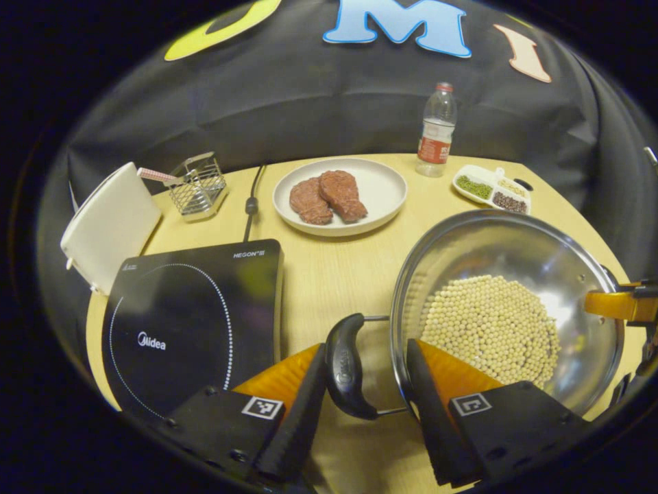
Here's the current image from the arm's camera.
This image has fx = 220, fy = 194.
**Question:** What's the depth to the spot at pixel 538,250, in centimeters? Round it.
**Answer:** ~17 centimeters

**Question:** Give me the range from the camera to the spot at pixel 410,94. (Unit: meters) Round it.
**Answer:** ~0.35 meters

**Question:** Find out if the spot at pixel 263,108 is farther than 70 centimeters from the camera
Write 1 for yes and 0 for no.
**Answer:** 0

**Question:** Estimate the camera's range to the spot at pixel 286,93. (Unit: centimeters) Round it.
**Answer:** ~35 centimeters

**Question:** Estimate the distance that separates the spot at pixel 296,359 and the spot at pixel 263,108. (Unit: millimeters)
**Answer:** ~504 millimeters

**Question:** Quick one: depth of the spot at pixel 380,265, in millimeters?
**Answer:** ~258 millimeters

